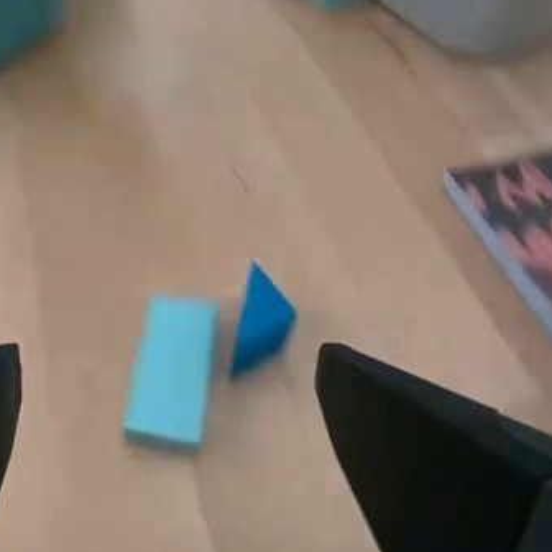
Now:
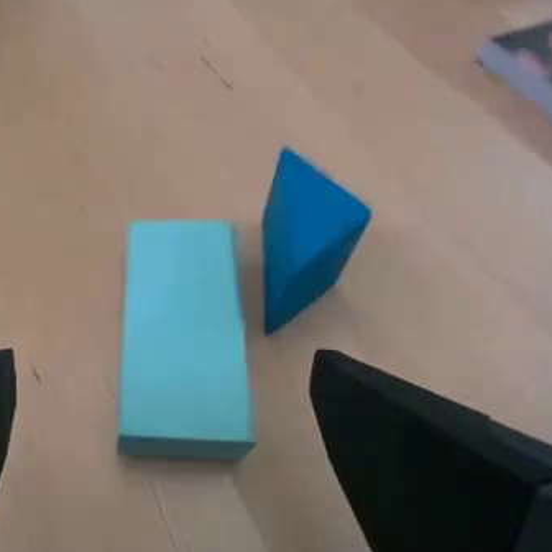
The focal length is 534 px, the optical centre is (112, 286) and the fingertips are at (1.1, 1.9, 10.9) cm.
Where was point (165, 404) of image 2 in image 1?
[151, 416]
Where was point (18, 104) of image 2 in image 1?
[96, 191]
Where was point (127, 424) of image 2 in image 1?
[130, 422]
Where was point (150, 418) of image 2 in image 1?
[143, 420]
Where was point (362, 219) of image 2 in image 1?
[288, 318]
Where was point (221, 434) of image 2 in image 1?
[183, 436]
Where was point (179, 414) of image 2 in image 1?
[158, 423]
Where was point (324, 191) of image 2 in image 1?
[272, 295]
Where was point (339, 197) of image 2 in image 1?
[279, 301]
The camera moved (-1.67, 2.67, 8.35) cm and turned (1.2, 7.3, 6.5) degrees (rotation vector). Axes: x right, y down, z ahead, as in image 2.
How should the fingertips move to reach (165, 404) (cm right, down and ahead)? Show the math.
Same point in image 1: (151, 416)
Lens distortion: small
Without the rotation = (151, 416) rotated by (-1.2, -7.3, -6.5) degrees = (98, 426)
Parallax in x = 98 - 165 = -67 px
Pixels from centre = 98 - 112 = -14 px
Depth = (focal length * move right - pixels from centre * move ahead) / parallax = (534 * (-1.67) - (-14) * 8.35) / (-67) = (-891.78 - (-116.9)) / (-67) = -774.88 / (-67) = 11.6 cm
Right of the camera = (x - centre x) * depth / focal length = (165 - 112) * 11.6 / 534 = 1.2 cm
Down from the camera = (y - centre y) * depth / focal length = (404 - 286) * 11.6 / 534 = 2.6 cm
From the fingertips = (right, down, depth) - fingertips = (1.2, 2.6, 11.6) - (1.1, 1.9, 10.9) = (0.1, 0.7, 0.7) cm
Between the fingers? yes
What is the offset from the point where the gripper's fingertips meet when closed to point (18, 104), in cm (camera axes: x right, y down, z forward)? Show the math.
Same point in image 1: (96, 191)
Lens distortion: small
Without the rotation = (96, 191) rotated by (-1.2, -7.3, -6.5) degrees = (17, 208)
Parallax in y = 208 - 104 = 104 px
Pixels from centre = 208 - 286 = -78 px
Depth = (focal length * move down - pixels from centre * move ahead) / parallax = (534 * 2.67 - (-78) * 8.35) / 104 = (1425.78 - (-651.3)) / 104 = 2077.08 / 104 = 20.0 cm
Right of the camera = (x - centre x) * depth / focal length = (18 - 112) * 20.0 / 534 = -3.5 cm
Down from the camera = (y - centre y) * depth / focal length = (104 - 286) * 20.0 / 534 = -6.8 cm
From the fingertips = (right, down, depth) - fingertips = (-3.5, -6.8, 20.0) - (1.1, 1.9, 10.9) = (-4.6, -8.7, 9.1) cm
Between the fingers? no
